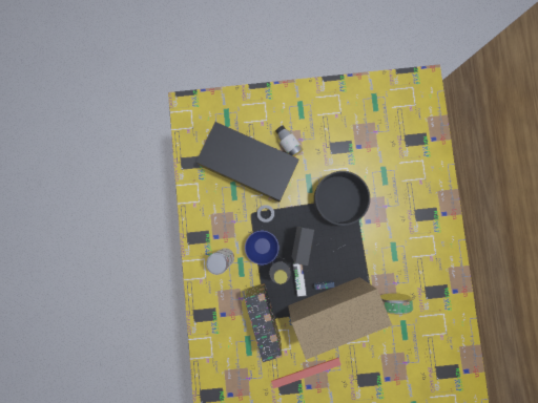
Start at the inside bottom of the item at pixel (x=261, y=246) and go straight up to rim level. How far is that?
About 4.6 cm.
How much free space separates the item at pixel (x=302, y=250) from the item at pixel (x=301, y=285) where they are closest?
About 1.0 cm.
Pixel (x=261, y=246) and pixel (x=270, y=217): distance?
About 8.7 cm.
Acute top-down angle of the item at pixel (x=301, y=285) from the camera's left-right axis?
About 83°.
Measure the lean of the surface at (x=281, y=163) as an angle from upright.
About 90°.
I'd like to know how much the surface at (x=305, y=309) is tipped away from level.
About 90°.
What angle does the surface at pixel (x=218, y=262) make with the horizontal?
About 0°.
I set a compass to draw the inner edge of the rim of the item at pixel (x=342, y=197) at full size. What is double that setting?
About 13.9 cm.
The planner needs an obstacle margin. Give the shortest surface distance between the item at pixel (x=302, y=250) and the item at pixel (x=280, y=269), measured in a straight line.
About 1.9 cm.
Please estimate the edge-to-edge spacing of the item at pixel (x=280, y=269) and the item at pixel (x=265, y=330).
About 3.6 cm.
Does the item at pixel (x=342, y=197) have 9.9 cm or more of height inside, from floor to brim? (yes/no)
No.
